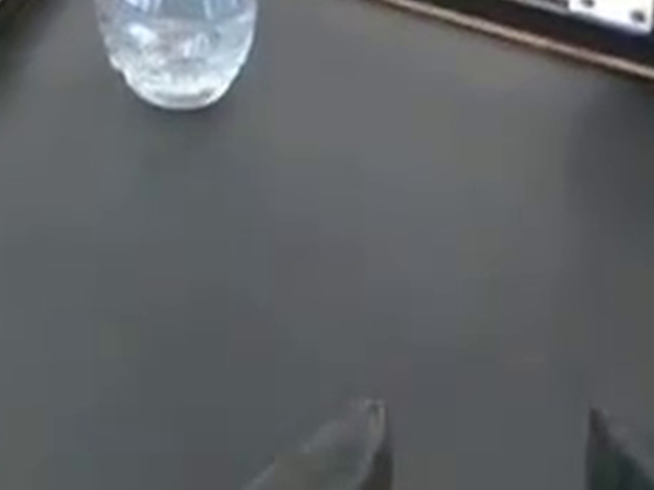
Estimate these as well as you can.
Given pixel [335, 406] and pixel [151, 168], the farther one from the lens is pixel [151, 168].
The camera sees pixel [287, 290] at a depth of 40 centimeters.
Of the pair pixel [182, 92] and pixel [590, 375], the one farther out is pixel [182, 92].
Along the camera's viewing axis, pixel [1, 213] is 41 centimeters out.
